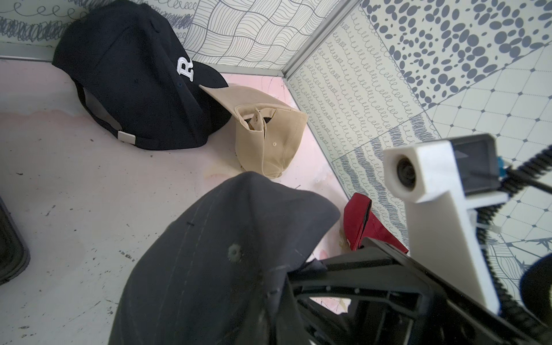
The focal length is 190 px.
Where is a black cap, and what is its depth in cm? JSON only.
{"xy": [121, 54], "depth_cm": 21.9}
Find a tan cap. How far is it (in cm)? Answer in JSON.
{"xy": [273, 134], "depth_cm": 42.2}
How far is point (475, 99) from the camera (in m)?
0.437
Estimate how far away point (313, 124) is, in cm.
71.3
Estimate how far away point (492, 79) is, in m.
0.413
